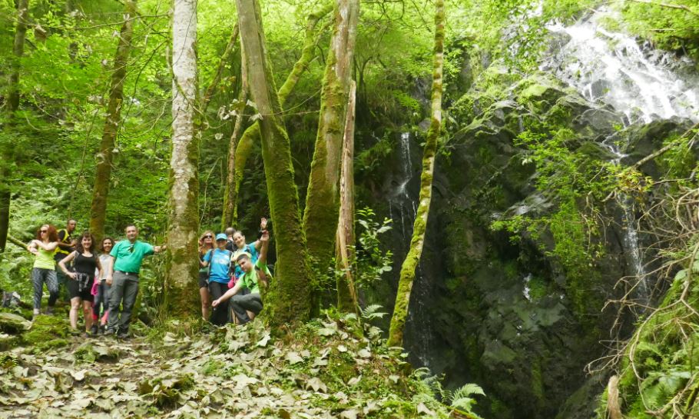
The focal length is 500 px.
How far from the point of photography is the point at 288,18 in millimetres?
14164

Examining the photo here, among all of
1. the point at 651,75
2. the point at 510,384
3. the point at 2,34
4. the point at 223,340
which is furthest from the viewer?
the point at 651,75

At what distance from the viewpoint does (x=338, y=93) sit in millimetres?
6062

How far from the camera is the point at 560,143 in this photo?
46.0 ft

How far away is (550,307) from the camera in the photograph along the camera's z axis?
1312 centimetres

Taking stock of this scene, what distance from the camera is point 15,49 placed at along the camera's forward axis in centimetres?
1027

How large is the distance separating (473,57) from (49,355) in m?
16.7

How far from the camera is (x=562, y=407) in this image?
39.4ft

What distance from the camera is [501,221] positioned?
1352 centimetres

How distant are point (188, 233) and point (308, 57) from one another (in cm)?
574

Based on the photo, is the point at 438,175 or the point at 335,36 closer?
the point at 335,36

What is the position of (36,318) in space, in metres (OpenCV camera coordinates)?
(-4.58, 1.60, 7.30)

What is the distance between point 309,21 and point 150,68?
15.1ft

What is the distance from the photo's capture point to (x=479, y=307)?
14.5m

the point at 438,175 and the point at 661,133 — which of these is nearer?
the point at 661,133

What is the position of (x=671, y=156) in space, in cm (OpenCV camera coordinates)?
(721, -119, 1117)

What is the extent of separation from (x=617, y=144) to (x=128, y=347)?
1317cm

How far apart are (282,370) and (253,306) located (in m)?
2.14

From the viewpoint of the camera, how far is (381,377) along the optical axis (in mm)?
4973

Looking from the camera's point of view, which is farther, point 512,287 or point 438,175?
point 438,175

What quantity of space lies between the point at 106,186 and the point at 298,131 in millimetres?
7324

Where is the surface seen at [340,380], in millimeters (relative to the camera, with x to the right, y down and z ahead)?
(-84, 1623, 4750)

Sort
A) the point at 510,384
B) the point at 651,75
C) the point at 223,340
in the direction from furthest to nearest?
the point at 651,75
the point at 510,384
the point at 223,340
